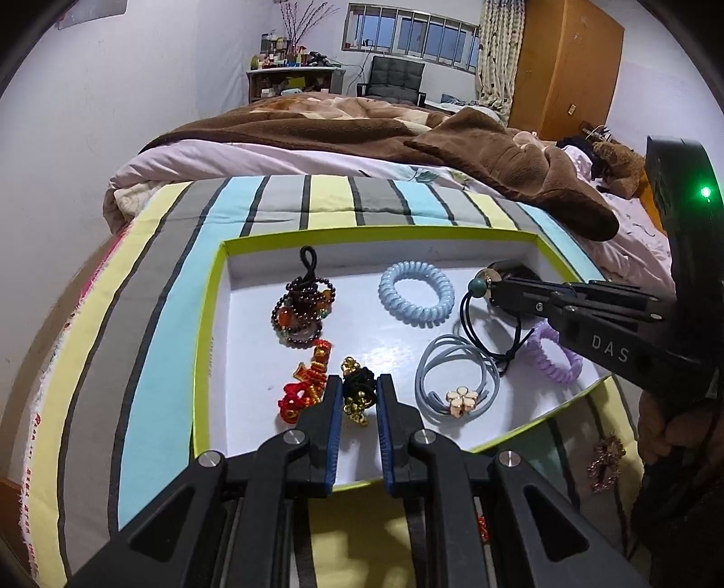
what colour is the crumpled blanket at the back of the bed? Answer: brown
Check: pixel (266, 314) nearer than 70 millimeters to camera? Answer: no
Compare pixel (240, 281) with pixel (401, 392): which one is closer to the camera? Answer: pixel (401, 392)
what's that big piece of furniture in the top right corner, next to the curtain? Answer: a wooden wardrobe
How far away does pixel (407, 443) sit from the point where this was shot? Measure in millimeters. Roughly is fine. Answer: ~79 millimeters
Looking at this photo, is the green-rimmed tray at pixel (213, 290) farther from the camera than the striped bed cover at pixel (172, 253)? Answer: no
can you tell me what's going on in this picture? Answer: two black grippers are reaching in around a shallow box of hair ties and small trinkets on a striped bed cover, with a messy bedroom behind.
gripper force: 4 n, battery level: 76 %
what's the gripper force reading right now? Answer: the gripper force is 4 n.
